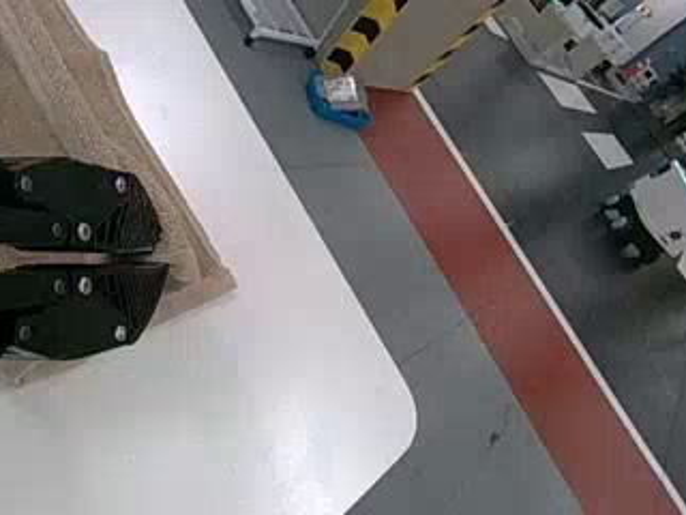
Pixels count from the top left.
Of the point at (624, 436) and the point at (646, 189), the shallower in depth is the point at (624, 436).
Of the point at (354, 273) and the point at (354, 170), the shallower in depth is the point at (354, 273).
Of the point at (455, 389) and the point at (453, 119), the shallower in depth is the point at (455, 389).
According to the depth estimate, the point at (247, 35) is 6.6ft from the camera.
